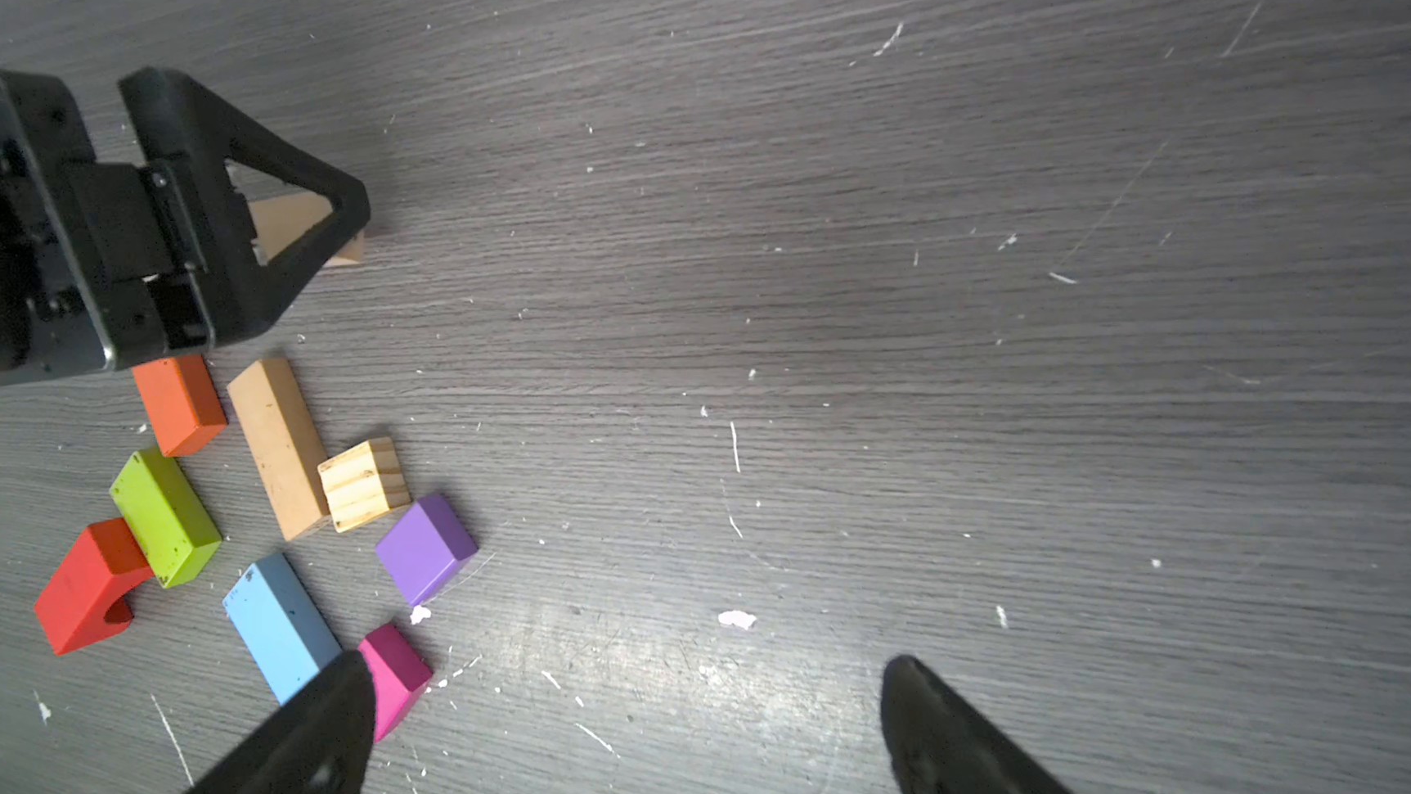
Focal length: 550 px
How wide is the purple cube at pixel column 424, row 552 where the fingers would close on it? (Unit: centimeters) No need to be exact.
3 cm, roughly.
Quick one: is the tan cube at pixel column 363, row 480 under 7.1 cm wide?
Yes.
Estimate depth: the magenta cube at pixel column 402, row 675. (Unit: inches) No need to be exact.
Estimated at 9 in.
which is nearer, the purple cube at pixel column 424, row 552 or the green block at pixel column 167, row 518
I'd say the purple cube.
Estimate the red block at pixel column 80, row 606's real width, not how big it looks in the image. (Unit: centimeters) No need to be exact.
I'd estimate 4 cm.
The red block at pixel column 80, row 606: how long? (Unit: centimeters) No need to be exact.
Probably 7 cm.
